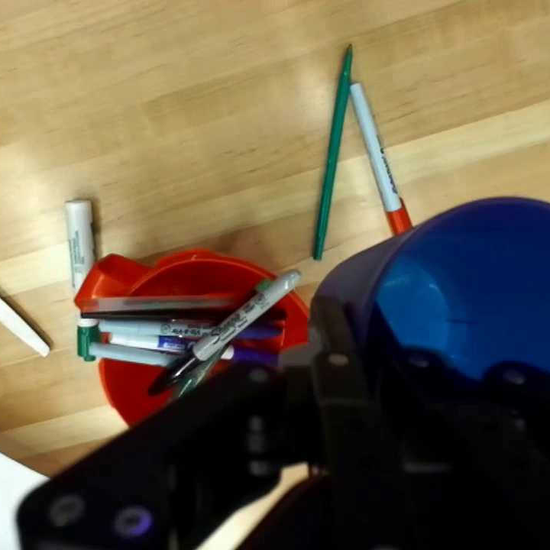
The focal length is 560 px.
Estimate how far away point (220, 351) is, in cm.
36.0
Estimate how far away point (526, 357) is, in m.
0.196
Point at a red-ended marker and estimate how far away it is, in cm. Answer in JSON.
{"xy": [378, 153], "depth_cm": 38.1}
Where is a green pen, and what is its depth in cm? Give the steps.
Location: (334, 153)
Endpoints: (315, 260), (350, 45)
Size in pixels = √((350 − 315)² + (260 − 45)²) = 218 px
Actual size ≈ 14.6 cm
Distance = focal length × actual size / size in pixels = 560 × 14.6 / 218 = 37.5 cm
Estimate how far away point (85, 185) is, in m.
0.406
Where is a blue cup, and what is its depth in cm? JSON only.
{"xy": [529, 297], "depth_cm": 19.1}
